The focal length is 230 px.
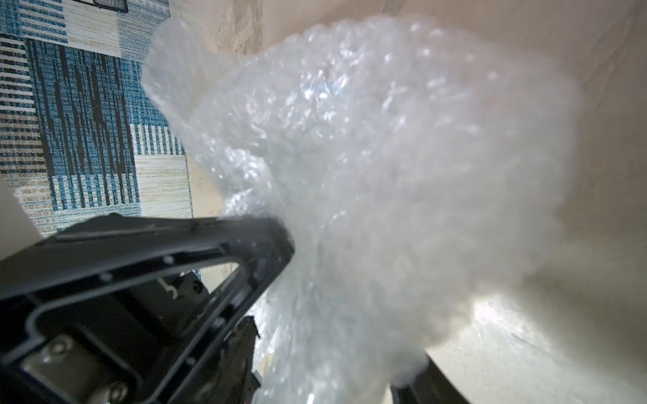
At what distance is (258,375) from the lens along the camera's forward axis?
0.123 metres

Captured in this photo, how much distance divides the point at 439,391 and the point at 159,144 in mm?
724

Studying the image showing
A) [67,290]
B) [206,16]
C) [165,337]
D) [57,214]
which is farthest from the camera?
[57,214]

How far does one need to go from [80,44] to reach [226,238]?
72.6 centimetres

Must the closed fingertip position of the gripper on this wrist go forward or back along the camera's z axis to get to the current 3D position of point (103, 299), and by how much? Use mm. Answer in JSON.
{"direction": "back", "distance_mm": 21}

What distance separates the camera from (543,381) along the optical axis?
97 mm

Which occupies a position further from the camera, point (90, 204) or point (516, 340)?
point (90, 204)

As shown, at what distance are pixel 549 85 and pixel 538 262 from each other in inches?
2.57

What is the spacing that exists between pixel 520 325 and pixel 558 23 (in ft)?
0.374

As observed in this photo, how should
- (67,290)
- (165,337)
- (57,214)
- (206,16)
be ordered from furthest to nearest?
(57,214)
(206,16)
(165,337)
(67,290)

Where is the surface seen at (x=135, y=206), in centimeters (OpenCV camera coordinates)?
(-46.2, 1.4, 56.9)

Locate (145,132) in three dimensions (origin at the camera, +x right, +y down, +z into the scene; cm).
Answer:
(-44.2, -16.0, 57.5)

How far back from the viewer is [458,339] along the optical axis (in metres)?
0.121

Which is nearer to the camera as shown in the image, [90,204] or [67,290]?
[67,290]

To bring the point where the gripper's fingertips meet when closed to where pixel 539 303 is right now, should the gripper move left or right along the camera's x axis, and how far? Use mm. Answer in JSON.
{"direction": "right", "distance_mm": 92}

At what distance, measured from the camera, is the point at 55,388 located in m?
0.067

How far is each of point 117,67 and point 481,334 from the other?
2.581ft

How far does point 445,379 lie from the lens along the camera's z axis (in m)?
0.064

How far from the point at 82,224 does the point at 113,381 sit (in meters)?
0.053

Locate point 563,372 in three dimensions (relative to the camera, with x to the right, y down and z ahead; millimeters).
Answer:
(99, 65, 92)

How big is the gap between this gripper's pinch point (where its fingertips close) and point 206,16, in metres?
0.441

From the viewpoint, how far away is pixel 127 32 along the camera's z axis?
1.786ft

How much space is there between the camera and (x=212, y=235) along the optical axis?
7.5cm

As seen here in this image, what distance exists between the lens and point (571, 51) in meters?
0.081

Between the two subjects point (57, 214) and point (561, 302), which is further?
point (57, 214)

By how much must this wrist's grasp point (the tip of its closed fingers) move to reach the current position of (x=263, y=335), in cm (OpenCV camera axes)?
(-3.3, 2.1, 3.4)

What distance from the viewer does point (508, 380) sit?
106 millimetres
